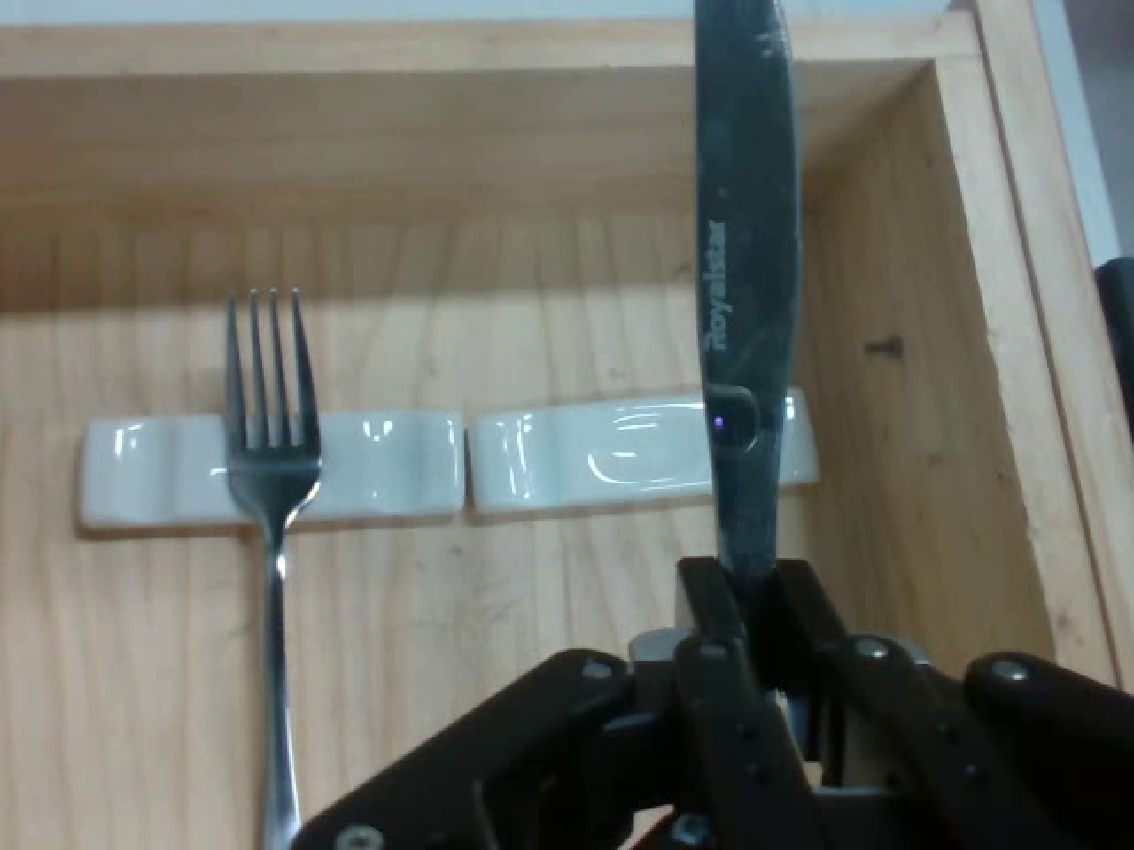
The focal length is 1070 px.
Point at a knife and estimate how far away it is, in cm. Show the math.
Location: (745, 266)
Edge pixels: (697, 298), (798, 297)
Span in the image = √((798 - 697)² + (298 - 297)²) = 101 px
Real span ≈ 1.5 cm
Distance = focal length · real span / span in the image = 1070 · 1.5 / 101 = 15.9 cm
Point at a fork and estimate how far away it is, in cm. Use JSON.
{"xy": [271, 461], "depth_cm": 33.1}
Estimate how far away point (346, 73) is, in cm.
29.8
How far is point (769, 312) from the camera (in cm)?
16.6
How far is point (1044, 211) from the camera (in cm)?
29.9
